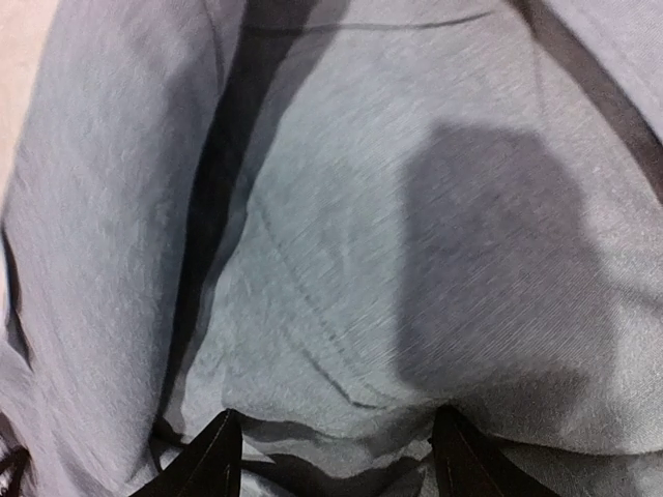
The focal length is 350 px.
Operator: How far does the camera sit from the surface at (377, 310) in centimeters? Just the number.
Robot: 9.5
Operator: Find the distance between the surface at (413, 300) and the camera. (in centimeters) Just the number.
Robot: 9.2
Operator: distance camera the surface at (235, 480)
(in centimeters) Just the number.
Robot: 8.4
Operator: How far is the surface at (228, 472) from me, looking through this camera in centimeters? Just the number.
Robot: 8.0
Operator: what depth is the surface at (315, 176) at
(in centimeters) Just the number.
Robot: 9.8
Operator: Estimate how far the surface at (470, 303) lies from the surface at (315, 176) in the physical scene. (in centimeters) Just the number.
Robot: 5.5
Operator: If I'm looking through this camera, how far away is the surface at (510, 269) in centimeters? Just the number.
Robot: 8.4
